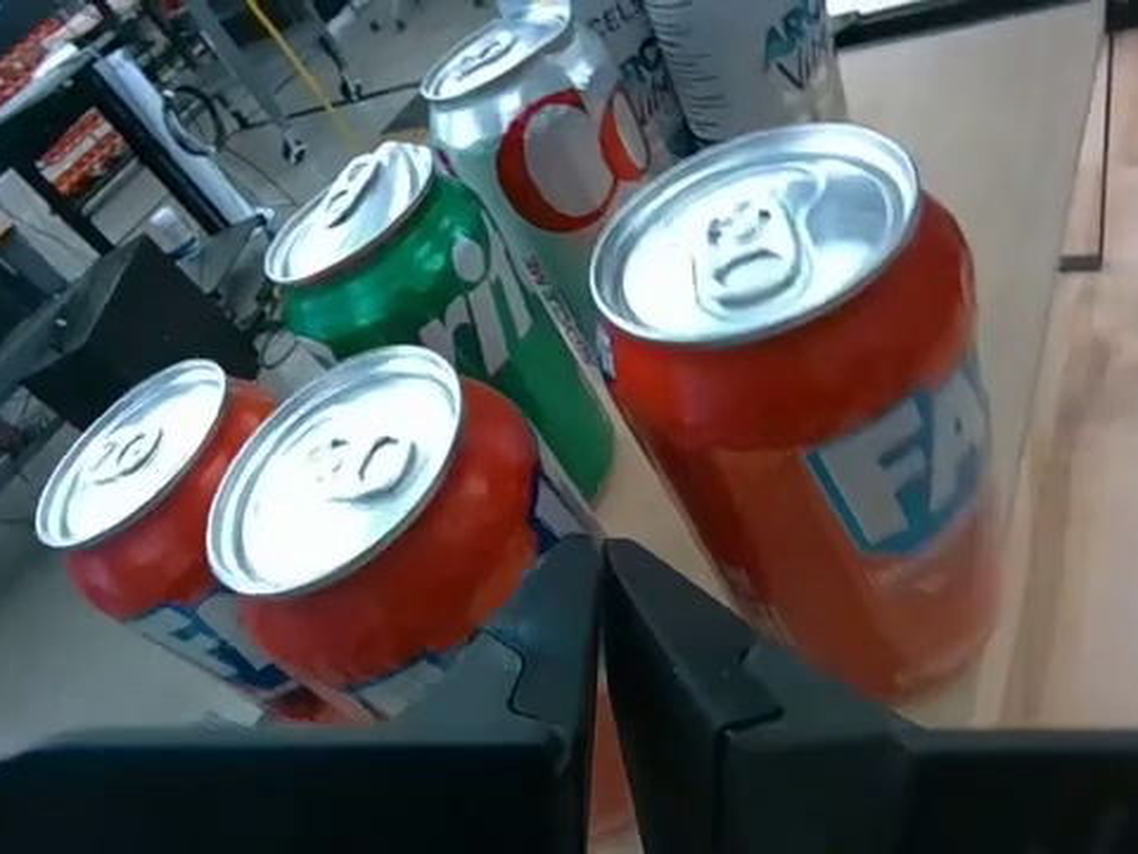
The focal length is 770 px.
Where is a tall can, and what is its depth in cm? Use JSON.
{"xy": [783, 273], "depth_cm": 11.6}
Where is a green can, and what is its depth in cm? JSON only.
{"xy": [387, 262], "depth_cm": 19.3}
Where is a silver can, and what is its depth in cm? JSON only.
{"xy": [745, 48], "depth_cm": 26.0}
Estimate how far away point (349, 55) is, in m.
4.309
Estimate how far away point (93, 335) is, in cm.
196.1
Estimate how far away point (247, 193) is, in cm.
327.5
